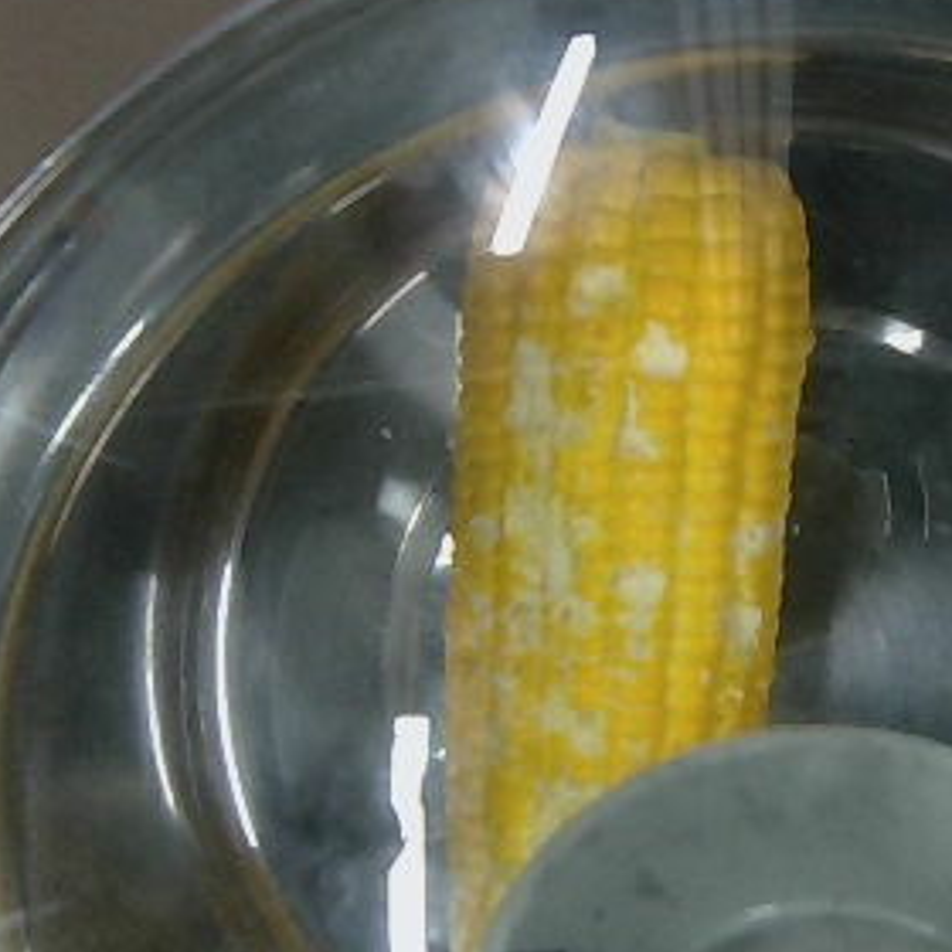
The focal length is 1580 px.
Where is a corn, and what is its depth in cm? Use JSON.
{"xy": [634, 355], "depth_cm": 21.0}
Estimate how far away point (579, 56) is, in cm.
18.4
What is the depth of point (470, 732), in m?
0.23
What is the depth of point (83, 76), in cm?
29.8
